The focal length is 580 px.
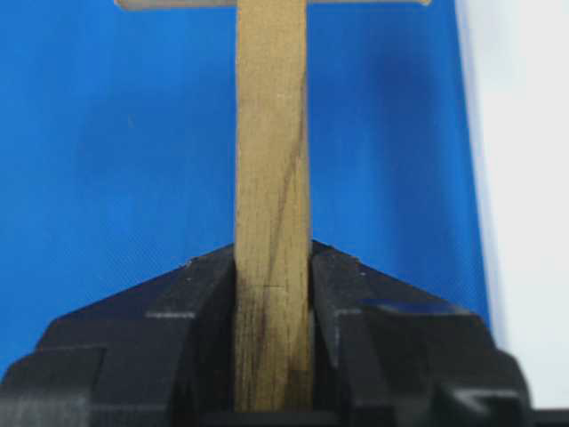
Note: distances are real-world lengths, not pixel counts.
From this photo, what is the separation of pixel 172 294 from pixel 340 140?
0.643ft

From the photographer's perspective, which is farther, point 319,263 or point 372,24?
point 372,24

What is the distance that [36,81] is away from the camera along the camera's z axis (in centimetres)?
29.5

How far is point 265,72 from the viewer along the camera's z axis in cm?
12.7

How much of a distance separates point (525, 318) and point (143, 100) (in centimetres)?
20.4

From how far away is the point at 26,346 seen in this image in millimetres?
247

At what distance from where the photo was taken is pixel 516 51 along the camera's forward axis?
0.291 meters

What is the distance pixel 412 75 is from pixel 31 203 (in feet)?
0.640

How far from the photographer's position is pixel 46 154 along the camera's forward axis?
0.919 ft

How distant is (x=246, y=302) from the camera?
12.0cm

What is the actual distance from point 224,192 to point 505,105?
142mm

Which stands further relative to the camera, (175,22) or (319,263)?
(175,22)

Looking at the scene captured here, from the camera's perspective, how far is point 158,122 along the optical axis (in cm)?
28.3

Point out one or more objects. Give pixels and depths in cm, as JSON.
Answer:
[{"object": "handle", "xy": [271, 178], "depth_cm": 12.4}]

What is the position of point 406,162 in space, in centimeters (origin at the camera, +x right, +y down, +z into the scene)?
(5.9, -2.8, 27.3)

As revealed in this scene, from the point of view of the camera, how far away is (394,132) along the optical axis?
279 mm

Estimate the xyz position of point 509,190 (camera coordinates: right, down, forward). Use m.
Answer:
(0.105, -0.014, 0.265)

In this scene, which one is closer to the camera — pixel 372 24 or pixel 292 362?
pixel 292 362
